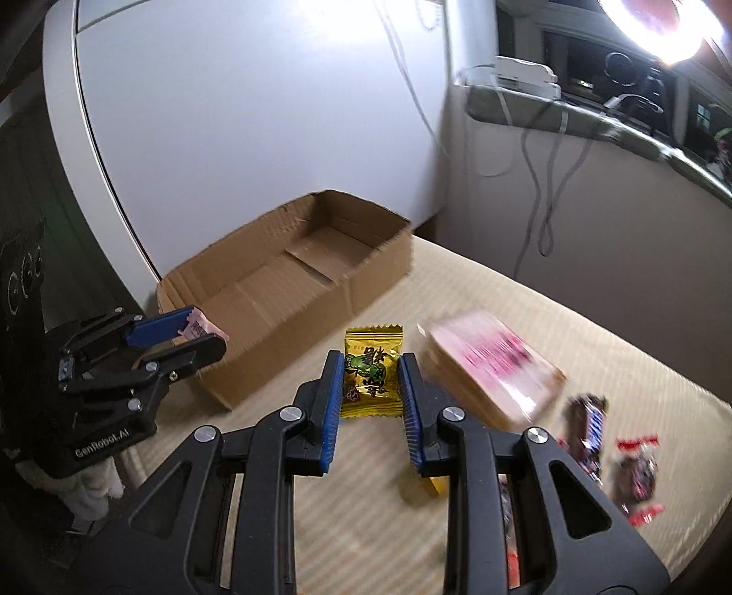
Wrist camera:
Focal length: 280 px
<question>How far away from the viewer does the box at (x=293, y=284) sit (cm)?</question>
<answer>32.3cm</answer>
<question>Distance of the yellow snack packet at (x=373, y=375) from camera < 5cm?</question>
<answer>no</answer>
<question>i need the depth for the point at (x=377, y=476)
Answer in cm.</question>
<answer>17.1cm</answer>
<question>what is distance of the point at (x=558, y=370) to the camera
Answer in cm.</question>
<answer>17.9cm</answer>
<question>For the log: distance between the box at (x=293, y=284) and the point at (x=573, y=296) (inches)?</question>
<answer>23.3in</answer>
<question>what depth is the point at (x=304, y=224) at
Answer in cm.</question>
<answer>38.3cm</answer>
